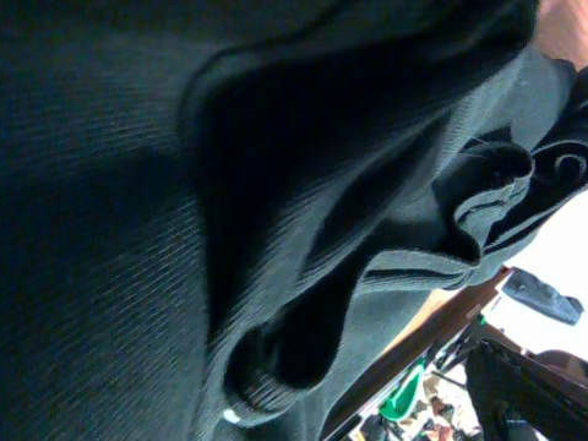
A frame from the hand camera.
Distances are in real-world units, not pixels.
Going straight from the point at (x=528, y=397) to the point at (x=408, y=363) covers 0.334 m.
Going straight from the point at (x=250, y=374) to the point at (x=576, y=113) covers 0.187 m.
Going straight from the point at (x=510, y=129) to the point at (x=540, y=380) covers 0.117 m.
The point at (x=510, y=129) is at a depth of 0.161 m.
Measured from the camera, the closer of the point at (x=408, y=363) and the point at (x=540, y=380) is the point at (x=540, y=380).
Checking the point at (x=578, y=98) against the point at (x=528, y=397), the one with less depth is the point at (x=528, y=397).
